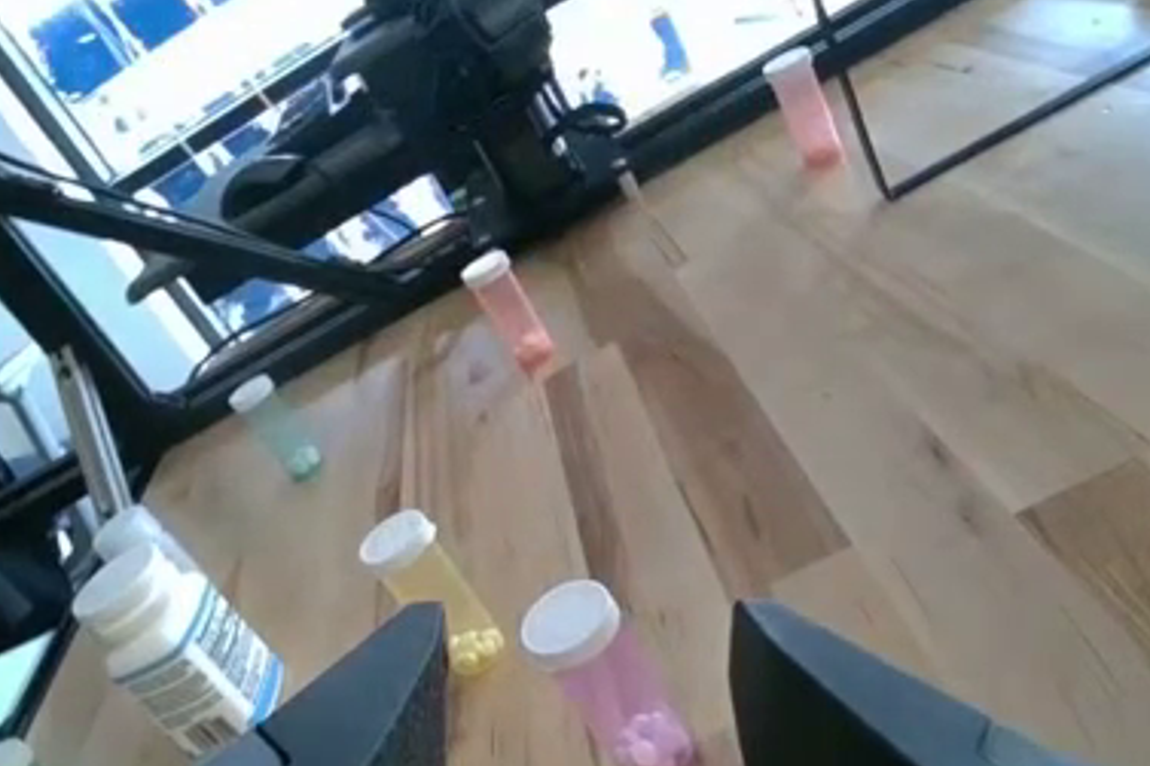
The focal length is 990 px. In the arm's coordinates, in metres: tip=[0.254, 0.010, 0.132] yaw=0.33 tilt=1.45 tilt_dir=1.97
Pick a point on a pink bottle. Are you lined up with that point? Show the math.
Pink bottle: pixel (575, 636)
Going straight down, the gripper lands: below the image
Gap right in the image ≈ -0.038 m
Gap up in the image ≈ 0.114 m
Image right, in the arm's axes = (cos(yaw), sin(yaw)) = (cos(0.33), sin(0.33)) = (0.946, 0.324)
Image up, in the arm's axes = (-sin(yaw), cos(yaw)) = (-0.324, 0.946)
Move = gap right × image right + gap up × image up = -0.038 × (0.946, 0.324) + 0.114 × (-0.324, 0.946) = (-0.073, 0.096) m
Target = tip + move = (0.254, 0.010) + (-0.073, 0.096) = (0.181, 0.106) m
Length of the move = √((-0.073)² + 0.096²) = 0.121 m
Lined up (within 0.02 m)? 0.121 ≥ 0.02, so no
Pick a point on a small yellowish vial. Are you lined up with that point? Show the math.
Small yellowish vial: pixel (407, 560)
Going straight down, the gripper lands: below the image
Gap right in the image ≈ -0.097 m
Gap up in the image ≈ 0.192 m
Image right, in the arm's axes = (cos(yaw), sin(yaw)) = (cos(0.33), sin(0.33)) = (0.946, 0.324)
Image up, in the arm's axes = (-sin(yaw), cos(yaw)) = (-0.324, 0.946)
Move = gap right × image right + gap up × image up = -0.097 × (0.946, 0.324) + 0.192 × (-0.324, 0.946) = (-0.154, 0.150) m
Target = tip + move = (0.254, 0.010) + (-0.154, 0.150) = (0.100, 0.160) m
Length of the move = √((-0.154)² + 0.150²) = 0.215 m
Lined up (within 0.02 m)? 0.215 ≥ 0.02, so no
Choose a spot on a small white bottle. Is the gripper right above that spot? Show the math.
Small white bottle: pixel (196, 666)
Going straight down, the gripper lands: below the image
Gap right in the image ≈ -0.198 m
Gap up in the image ≈ 0.203 m
Image right, in the arm's axes = (cos(yaw), sin(yaw)) = (cos(0.33), sin(0.33)) = (0.946, 0.324)
Image up, in the arm's axes = (-sin(yaw), cos(yaw)) = (-0.324, 0.946)
Move = gap right × image right + gap up × image up = -0.198 × (0.946, 0.324) + 0.203 × (-0.324, 0.946) = (-0.253, 0.128) m
Target = tip + move = (0.254, 0.010) + (-0.253, 0.128) = (0.001, 0.138) m
Length of the move = √((-0.253)² + 0.128²) = 0.284 m
Lined up (within 0.02 m)? 0.284 ≥ 0.02, so no
